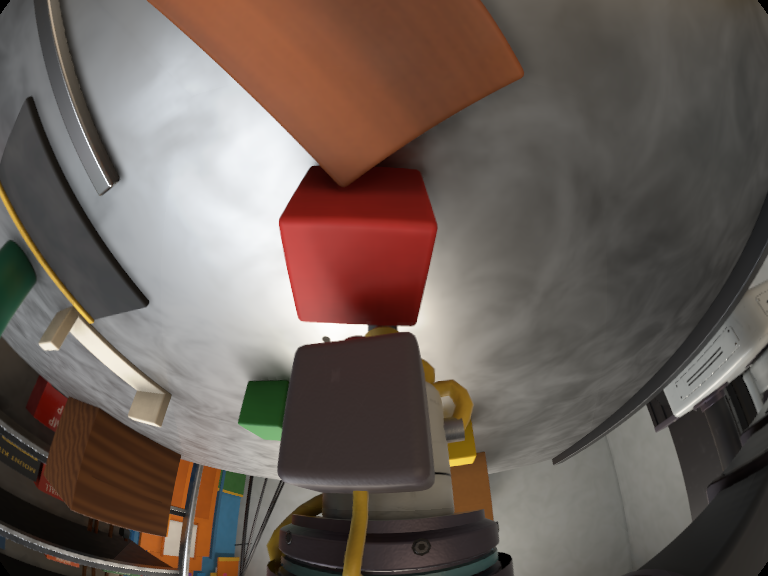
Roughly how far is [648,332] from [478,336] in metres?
0.185

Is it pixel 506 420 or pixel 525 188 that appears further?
pixel 506 420

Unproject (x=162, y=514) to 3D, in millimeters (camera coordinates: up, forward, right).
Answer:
(-723, 497, -707)

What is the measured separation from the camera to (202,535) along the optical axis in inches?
103.01

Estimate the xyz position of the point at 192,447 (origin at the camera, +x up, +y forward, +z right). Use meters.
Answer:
(-0.396, 0.515, -0.475)

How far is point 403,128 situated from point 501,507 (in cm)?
518.8

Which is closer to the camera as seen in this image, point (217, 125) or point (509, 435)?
point (217, 125)

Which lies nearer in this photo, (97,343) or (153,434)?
(97,343)

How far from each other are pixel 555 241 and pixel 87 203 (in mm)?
246

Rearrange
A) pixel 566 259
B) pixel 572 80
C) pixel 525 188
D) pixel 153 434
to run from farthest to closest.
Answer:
pixel 153 434 > pixel 566 259 > pixel 525 188 > pixel 572 80

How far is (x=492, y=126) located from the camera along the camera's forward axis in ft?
0.271

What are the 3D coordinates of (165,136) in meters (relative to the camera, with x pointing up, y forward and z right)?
(0.060, 0.078, -0.086)

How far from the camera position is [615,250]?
0.386 feet

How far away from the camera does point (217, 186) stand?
0.096 metres

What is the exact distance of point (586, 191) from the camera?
0.097 m

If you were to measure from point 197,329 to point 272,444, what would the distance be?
297 mm

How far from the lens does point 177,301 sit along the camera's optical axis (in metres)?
0.143

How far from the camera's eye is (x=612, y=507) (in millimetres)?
2599

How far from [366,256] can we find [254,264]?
3.04 inches

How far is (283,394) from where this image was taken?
194mm

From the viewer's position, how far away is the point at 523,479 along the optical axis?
11.695ft

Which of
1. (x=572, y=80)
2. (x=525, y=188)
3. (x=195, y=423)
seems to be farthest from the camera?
(x=195, y=423)

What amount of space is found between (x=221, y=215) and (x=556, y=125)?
0.139m
